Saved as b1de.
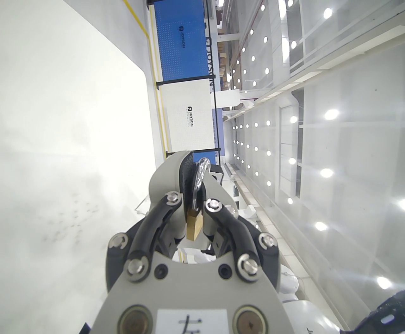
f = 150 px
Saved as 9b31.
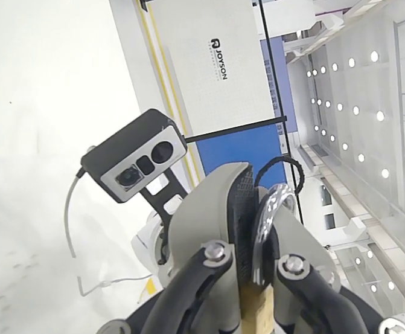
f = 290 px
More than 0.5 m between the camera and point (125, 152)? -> no
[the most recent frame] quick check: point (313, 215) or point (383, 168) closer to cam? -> point (383, 168)
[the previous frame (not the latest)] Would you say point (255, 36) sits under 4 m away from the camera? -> no
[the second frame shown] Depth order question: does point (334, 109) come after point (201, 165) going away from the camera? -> yes
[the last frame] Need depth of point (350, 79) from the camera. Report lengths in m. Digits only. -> 7.31
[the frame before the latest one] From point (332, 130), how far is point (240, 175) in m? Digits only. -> 5.31
